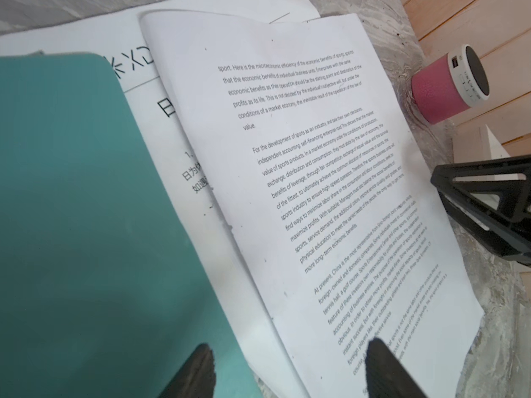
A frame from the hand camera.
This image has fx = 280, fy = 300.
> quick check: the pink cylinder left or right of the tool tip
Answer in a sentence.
To reach the pink cylinder, the hand has to go right.
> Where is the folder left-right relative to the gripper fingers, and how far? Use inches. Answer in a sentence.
Measured sideways from the fingers, the position of the folder is 3.5 in left.
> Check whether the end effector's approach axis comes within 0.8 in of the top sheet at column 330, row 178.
No.
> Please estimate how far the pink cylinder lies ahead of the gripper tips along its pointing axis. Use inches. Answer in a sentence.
Only counting the approach direction, the pink cylinder is forward of the fingertip plane by 9.9 in.
